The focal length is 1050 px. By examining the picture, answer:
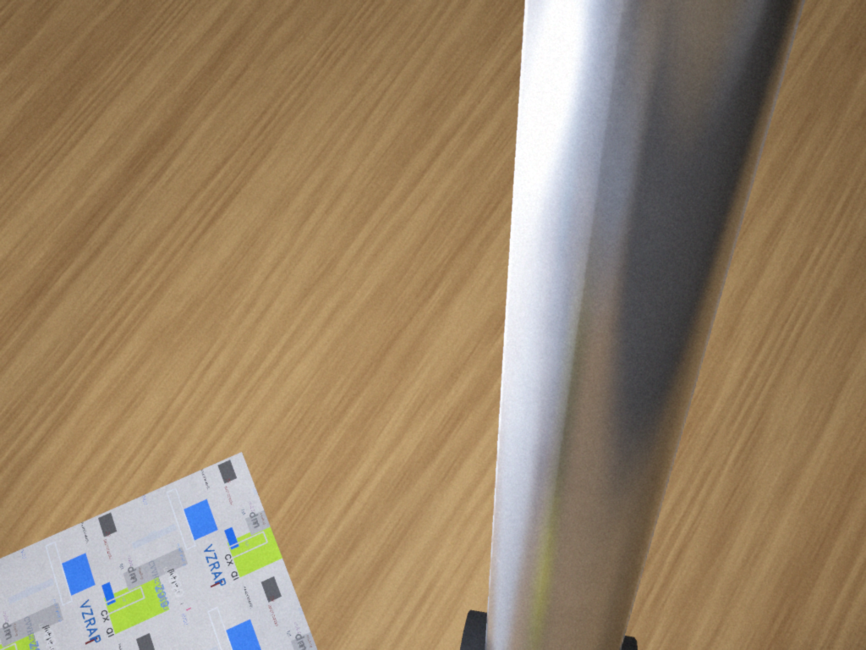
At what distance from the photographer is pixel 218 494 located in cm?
62.5

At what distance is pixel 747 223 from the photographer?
672mm

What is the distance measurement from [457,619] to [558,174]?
431 millimetres

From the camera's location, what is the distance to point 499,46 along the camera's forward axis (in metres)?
0.739

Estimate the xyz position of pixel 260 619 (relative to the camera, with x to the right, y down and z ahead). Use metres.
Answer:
(-0.097, 0.166, 0.594)

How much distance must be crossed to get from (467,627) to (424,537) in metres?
0.182

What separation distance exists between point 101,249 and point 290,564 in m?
0.249

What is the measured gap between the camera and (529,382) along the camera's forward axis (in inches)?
9.91

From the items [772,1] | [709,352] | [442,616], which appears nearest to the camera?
[772,1]

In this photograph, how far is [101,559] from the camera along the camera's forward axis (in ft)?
2.014

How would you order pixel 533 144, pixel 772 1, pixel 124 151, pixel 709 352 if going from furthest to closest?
pixel 124 151 > pixel 709 352 > pixel 533 144 > pixel 772 1

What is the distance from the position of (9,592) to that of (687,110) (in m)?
0.551

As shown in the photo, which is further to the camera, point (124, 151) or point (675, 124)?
point (124, 151)

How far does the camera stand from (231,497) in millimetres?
623

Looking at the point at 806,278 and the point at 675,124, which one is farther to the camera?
the point at 806,278

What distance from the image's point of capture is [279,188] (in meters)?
0.706

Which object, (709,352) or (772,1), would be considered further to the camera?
(709,352)

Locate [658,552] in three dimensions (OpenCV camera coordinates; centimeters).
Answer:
(12.7, 12.8, 59.4)

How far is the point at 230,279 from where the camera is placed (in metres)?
0.681

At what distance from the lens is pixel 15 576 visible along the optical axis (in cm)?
61.3

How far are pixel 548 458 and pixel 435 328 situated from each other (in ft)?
1.290

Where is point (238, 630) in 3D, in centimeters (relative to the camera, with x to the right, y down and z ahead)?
(-10.9, 17.2, 59.3)

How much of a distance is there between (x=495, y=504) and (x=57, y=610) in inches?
15.05
